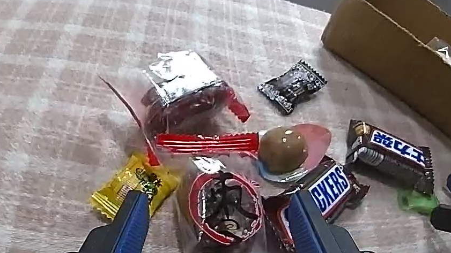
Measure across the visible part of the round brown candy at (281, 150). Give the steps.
True size ≈ 2.7 cm
Edge pixels: (276, 127), (287, 172)
Apparent size = sqrt((287 - 276)^2 + (172 - 127)^2) = 46 px
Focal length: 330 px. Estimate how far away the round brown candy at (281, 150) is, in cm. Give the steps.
Distance = focal length * true size / apparent size = 330 * 2.7 / 46 = 19.4 cm
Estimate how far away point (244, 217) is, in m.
0.131
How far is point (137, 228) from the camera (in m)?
0.103
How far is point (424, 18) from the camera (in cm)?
35.6
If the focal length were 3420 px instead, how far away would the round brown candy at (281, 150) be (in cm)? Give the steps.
Distance = focal length * true size / apparent size = 3420 * 2.7 / 46 = 200.7 cm
